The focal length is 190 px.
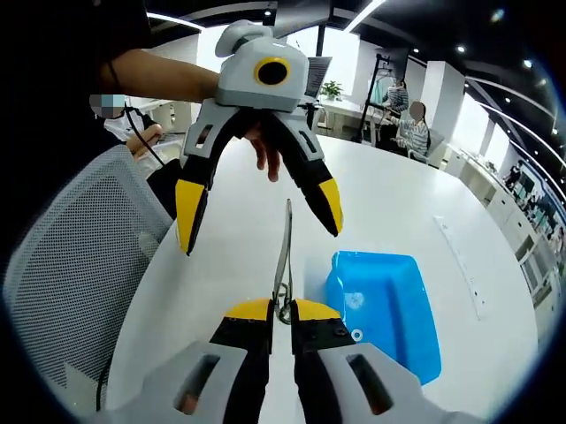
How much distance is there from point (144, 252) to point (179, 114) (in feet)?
11.37

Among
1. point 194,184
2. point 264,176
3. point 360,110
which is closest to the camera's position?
point 194,184

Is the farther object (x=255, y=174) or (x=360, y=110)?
(x=360, y=110)

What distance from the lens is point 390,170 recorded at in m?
0.54

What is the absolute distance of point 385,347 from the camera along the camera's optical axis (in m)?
0.16

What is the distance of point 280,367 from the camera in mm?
146

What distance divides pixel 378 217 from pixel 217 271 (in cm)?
30.8

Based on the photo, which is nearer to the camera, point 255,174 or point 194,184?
point 194,184

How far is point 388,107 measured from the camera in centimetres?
143.7

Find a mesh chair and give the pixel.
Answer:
(80, 292)

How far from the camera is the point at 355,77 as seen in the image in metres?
2.98

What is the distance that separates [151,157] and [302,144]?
0.87 meters

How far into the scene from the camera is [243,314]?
0.275 ft

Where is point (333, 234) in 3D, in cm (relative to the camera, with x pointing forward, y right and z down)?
(16.3, 4.4, 1.7)

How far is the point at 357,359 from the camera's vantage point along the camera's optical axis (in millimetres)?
50

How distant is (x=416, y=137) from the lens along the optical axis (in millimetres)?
1578

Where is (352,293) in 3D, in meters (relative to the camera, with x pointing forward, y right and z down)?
(0.217, 0.089, 0.101)

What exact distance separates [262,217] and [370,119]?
2.10m
